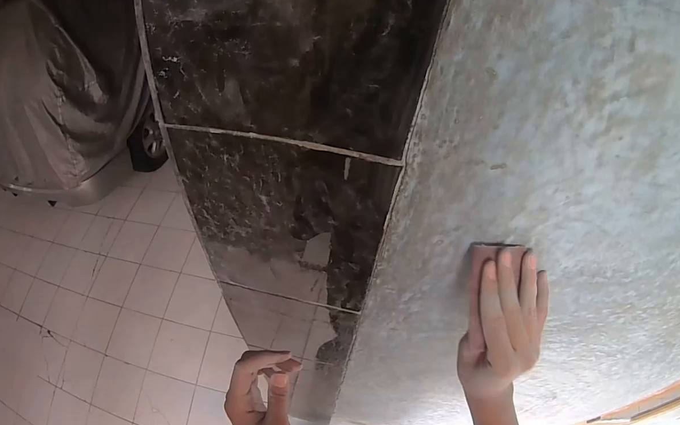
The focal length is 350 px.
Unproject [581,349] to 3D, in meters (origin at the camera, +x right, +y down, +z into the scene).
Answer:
(0.378, 0.208, 0.426)

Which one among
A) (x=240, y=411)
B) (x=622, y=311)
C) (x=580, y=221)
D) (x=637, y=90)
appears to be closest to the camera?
(x=637, y=90)

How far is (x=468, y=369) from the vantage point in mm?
309

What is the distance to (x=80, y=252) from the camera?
200.2 cm

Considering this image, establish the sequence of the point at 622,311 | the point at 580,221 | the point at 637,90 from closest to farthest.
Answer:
the point at 637,90
the point at 580,221
the point at 622,311

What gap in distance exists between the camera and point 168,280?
1.92 metres

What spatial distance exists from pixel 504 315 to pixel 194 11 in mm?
339

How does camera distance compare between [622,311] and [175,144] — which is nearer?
[175,144]

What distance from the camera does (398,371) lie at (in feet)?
1.95

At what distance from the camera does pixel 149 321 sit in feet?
5.74

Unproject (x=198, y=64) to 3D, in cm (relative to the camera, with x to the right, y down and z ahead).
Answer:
(-10.0, -10.5, 21.8)

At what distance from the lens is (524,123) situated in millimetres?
202

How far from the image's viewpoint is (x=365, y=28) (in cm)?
18.1

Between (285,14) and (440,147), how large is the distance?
0.13 metres

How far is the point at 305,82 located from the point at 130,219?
99.07 inches

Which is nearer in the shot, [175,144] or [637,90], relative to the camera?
[637,90]

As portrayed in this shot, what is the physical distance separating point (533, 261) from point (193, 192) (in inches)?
12.88

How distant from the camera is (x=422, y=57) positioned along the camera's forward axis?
18.8cm

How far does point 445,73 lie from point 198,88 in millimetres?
169

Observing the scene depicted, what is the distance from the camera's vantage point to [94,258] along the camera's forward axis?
200.4 centimetres

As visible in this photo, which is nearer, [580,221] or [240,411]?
[580,221]

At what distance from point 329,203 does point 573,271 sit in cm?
25.3

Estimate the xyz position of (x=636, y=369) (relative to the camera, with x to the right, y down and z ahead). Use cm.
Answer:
(59.5, 30.0, 46.5)
